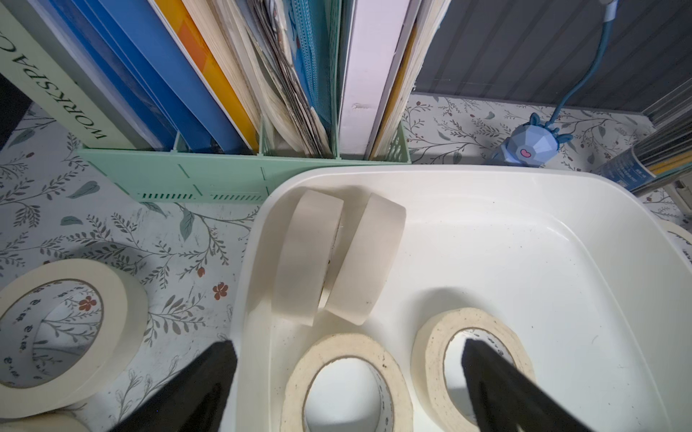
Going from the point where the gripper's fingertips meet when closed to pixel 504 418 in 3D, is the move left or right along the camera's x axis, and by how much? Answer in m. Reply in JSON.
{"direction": "right", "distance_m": 0.049}

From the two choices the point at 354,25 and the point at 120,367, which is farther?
the point at 120,367

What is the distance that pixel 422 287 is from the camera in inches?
11.80

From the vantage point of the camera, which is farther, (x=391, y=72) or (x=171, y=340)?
(x=171, y=340)

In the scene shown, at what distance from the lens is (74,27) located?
0.162 meters

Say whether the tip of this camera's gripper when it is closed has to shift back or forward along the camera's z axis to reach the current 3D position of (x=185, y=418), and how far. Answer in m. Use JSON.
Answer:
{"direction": "back", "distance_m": 0.026}

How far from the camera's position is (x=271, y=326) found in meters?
0.246

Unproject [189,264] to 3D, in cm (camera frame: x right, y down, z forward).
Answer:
(-17.8, 5.3, 27.7)

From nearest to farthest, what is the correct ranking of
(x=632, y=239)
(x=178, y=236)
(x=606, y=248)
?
(x=178, y=236), (x=632, y=239), (x=606, y=248)

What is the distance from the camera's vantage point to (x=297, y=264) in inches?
7.36

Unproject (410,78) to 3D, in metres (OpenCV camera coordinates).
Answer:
(0.061, -0.119, 0.226)

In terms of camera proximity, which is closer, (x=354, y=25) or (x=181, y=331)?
(x=354, y=25)

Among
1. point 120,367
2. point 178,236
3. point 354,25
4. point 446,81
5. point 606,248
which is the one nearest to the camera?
point 354,25

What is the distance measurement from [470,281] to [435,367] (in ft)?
0.401

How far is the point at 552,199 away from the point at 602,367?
196 mm

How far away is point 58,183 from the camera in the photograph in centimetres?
29.3

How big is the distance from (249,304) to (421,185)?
208 millimetres

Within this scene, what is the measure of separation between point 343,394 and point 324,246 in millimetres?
160

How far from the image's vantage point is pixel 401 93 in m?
0.233

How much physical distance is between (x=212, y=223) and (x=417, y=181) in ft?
0.823

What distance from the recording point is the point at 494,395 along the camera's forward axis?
77mm

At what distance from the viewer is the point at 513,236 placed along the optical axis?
0.347m

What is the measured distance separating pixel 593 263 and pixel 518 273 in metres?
0.128

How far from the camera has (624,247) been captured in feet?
1.043

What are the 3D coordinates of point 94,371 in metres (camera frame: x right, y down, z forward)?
(-0.208, 0.121, 0.200)

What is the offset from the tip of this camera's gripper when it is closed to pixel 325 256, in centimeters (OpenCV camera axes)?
(-1.5, -2.1, 9.0)

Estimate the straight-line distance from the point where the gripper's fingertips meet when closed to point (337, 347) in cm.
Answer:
14.9
